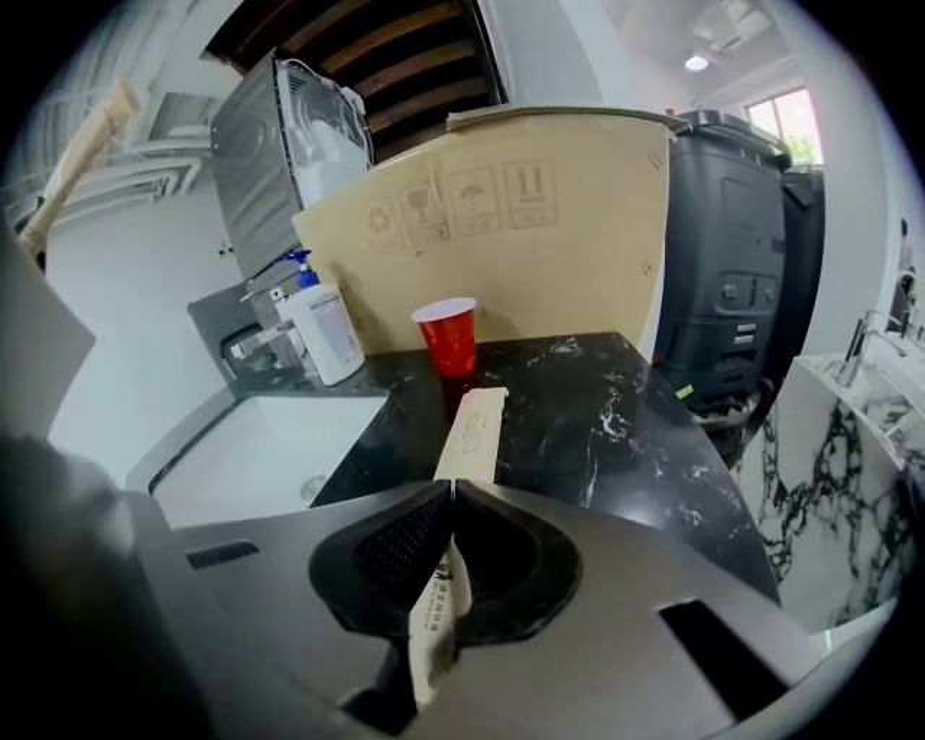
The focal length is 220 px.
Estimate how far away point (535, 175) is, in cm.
17.4
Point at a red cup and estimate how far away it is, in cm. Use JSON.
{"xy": [448, 323], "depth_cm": 22.2}
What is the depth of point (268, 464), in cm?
20.1
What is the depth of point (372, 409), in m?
0.243
